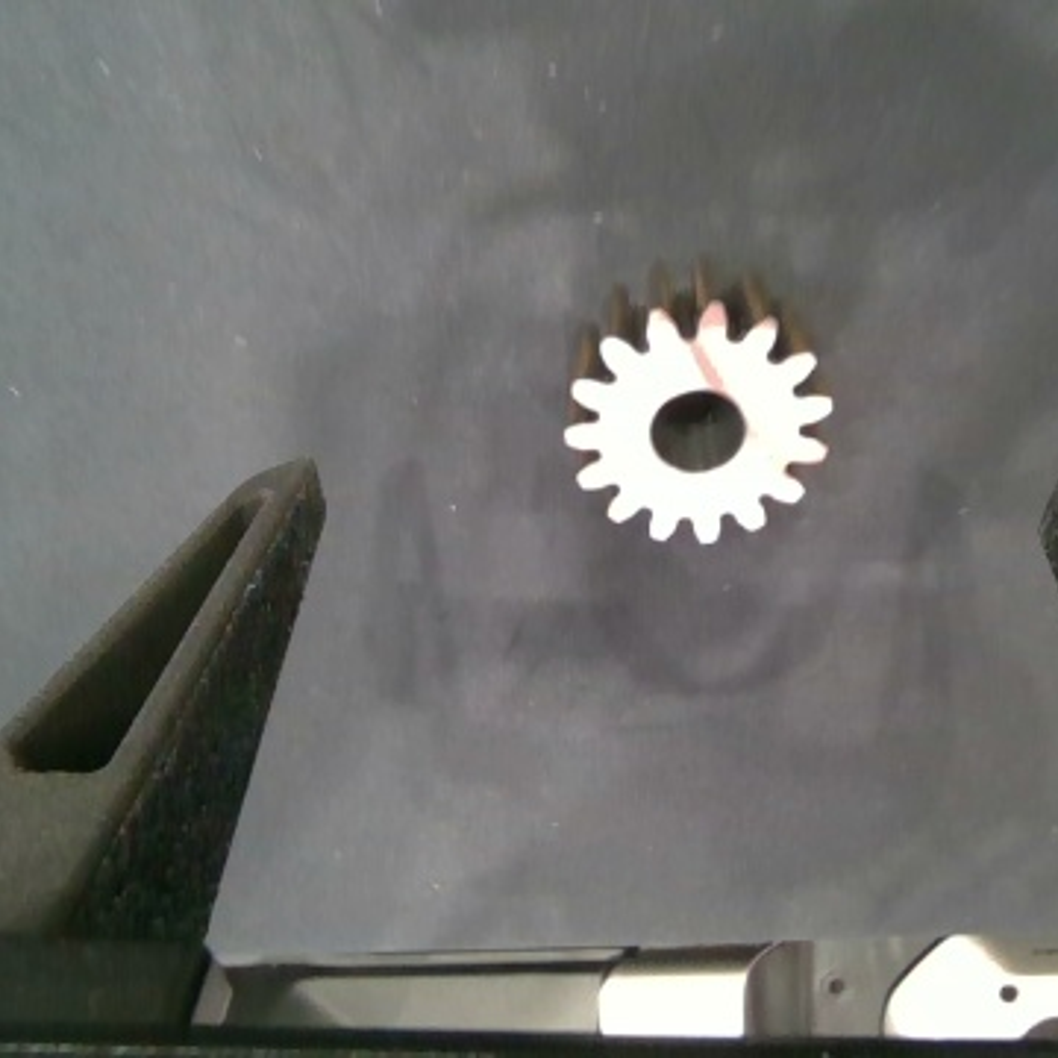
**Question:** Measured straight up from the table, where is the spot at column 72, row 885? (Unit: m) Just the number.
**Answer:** 0.116

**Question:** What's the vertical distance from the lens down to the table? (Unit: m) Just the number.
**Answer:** 0.158

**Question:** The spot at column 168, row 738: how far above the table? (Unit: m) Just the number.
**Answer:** 0.101

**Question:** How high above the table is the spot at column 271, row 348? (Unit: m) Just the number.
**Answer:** 0.000

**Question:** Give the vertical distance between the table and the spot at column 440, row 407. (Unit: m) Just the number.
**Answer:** 0.000

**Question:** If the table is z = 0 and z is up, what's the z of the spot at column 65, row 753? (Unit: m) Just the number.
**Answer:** 0.101

